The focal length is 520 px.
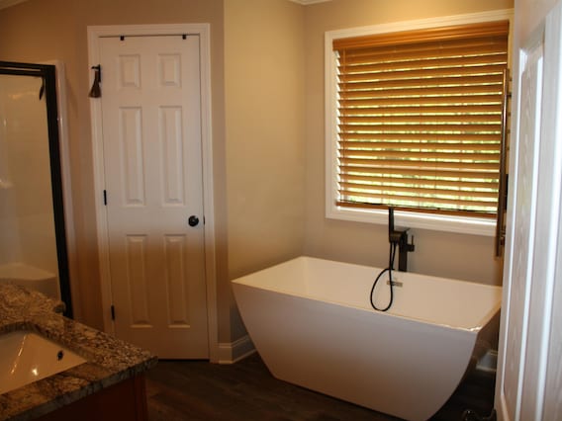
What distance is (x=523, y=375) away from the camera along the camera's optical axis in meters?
0.81

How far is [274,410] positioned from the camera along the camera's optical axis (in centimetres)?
302

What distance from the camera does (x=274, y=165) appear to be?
12.7 ft

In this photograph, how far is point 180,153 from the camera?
3499 millimetres

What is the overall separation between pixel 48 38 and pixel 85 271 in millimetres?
1692

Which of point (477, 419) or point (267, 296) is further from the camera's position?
point (267, 296)

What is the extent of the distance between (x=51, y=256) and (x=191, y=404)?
1619 millimetres

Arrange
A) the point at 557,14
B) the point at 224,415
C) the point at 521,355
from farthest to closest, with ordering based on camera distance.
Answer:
the point at 224,415 → the point at 521,355 → the point at 557,14

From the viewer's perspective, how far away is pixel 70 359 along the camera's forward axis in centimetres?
160

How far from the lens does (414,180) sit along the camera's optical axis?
11.9 feet

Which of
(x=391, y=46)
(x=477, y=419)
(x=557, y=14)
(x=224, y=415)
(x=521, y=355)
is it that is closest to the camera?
(x=557, y=14)

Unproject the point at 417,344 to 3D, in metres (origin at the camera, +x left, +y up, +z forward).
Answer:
(-0.70, -0.69, 2.65)

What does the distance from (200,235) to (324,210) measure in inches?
41.6

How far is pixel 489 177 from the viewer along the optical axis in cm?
328

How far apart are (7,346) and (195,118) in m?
2.06

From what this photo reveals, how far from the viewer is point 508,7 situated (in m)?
3.09

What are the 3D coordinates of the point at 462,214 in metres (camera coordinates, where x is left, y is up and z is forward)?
(-1.21, -0.03, 3.42)

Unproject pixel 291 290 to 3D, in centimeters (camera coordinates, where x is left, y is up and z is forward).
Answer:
(-8, -57, 373)

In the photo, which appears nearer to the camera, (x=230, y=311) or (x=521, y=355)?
(x=521, y=355)

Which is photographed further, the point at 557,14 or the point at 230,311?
the point at 230,311

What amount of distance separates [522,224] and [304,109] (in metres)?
3.33

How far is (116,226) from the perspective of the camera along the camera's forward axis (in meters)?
3.61

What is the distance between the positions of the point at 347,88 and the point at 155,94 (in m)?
1.40
